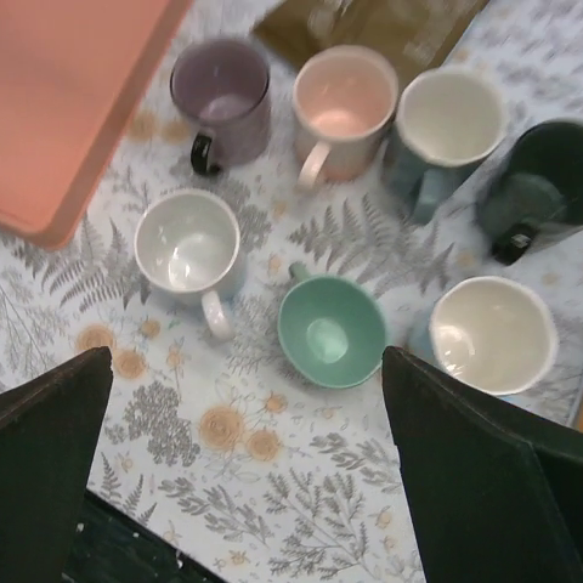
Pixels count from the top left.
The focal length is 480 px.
Tell me whether the green mug near [330, 322] needs to go down or up in the image to reach the light blue mug near [452, 114]. -> up
Based on the image, is the light blue mug near [452, 114] less than 20 centimeters across? True or false? -> true
To get to the orange tray near [4, 128] in this view, which way must the green mug near [330, 322] slide, left or right? -> left
For the light blue mug near [452, 114] to end up at the green mug near [330, 322], does it shift right or left? -> left
With respect to the image's vertical axis, is the green mug near [330, 322] displaced down or up from the orange tray near [4, 128]? -> down
